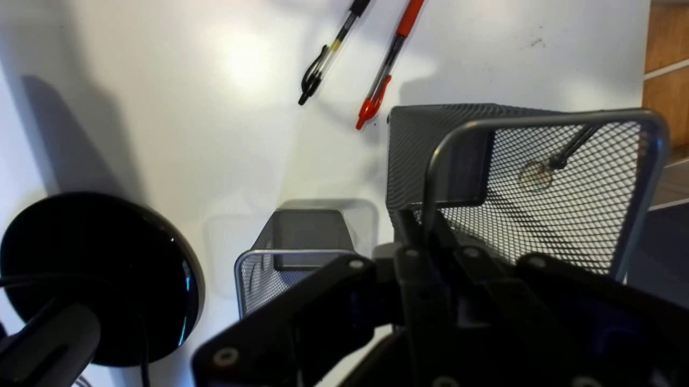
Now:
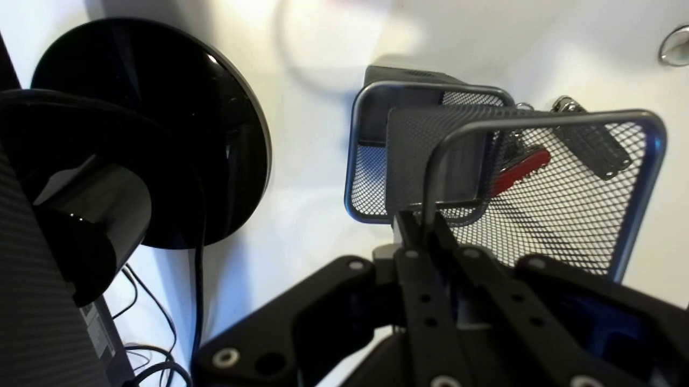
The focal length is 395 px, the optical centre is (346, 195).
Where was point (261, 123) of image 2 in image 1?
[189, 260]
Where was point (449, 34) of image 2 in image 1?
[339, 182]
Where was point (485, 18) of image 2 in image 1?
[366, 169]
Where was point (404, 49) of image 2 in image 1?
[304, 196]
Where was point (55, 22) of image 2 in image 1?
[19, 199]
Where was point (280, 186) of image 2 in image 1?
[216, 303]
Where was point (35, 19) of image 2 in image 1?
[5, 197]
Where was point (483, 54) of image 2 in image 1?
[370, 195]
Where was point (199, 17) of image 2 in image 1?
[136, 187]
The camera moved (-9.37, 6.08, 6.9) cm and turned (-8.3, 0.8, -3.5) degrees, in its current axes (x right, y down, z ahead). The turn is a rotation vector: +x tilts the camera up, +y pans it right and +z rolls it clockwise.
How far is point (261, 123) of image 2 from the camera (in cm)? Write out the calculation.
In image 1: (189, 260)
Lens distortion: small
Corrected for the turn = (189, 260) rotated by (8.3, -0.8, 3.5) degrees = (182, 193)
Disparity in x = 182 - 261 = -79 px
Pixels from centre = 182 - 346 = -164 px
Depth = (focal length * move right - pixels from centre * move ahead) / disparity = (395 * (-9.37) - (-164) * 6.9) / (-79) = (-3701.15 - (-1131.6)) / (-79) = -2569.55 / (-79) = 32.5 cm
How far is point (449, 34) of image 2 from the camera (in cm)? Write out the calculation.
In image 1: (339, 182)
Lens distortion: small
Corrected for the turn = (339, 182) rotated by (8.3, -0.8, 3.5) degrees = (336, 123)
Disparity in x = 336 - 449 = -113 px
Pixels from centre = 336 - 346 = -10 px
Depth = (focal length * move right - pixels from centre * move ahead) / disparity = (395 * (-9.37) - (-10) * 6.9) / (-113) = (-3701.15 - (-69)) / (-113) = -3632.15 / (-113) = 32.1 cm
